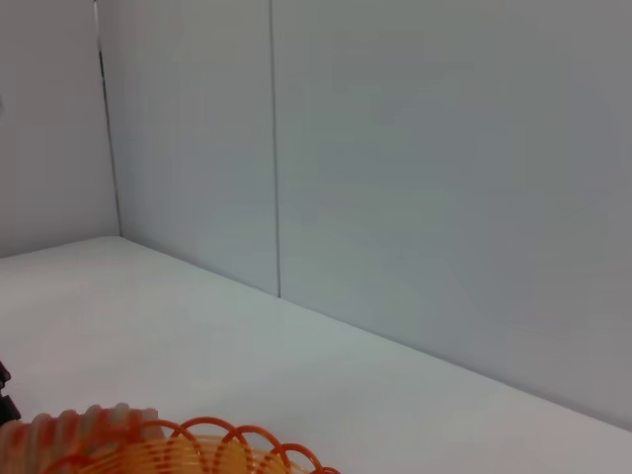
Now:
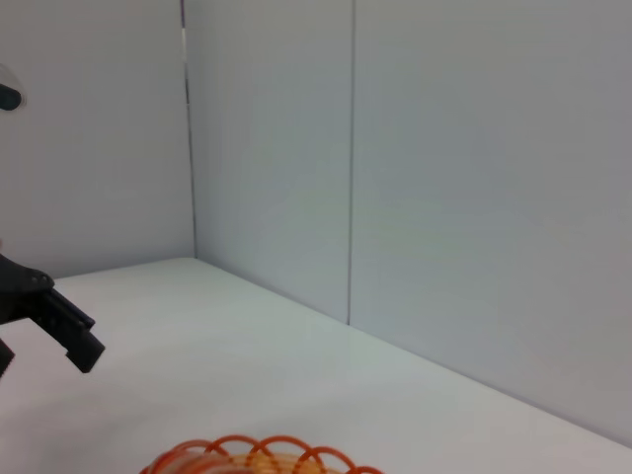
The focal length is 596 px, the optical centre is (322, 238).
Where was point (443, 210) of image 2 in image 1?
[367, 176]
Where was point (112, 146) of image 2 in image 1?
[19, 120]
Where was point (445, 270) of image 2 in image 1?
[371, 236]
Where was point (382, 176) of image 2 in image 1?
[305, 143]
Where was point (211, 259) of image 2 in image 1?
[136, 237]
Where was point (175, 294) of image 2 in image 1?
[96, 275]
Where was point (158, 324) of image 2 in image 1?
[76, 306]
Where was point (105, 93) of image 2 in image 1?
[8, 62]
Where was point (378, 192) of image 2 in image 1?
[302, 159]
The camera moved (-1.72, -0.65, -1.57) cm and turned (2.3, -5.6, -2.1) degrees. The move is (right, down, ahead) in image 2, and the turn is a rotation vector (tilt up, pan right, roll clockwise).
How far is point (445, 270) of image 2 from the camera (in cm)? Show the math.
Same point in image 1: (371, 236)
Lens distortion: small
Without the rotation = (371, 236) rotated by (-2.3, 5.6, 2.1) degrees = (430, 263)
Shift in x = 430 − 445 = -15 px
Pixels from centre = 430 − 322 = 108 px
Depth = (focal length × move right − pixels from centre × move ahead) ÷ shift = (596 × (-1.72) − 108 × (-1.57)) ÷ (-15) = (-1025.12 − (-169.56)) ÷ (-15) = -855.56 ÷ (-15) = 57.0 cm
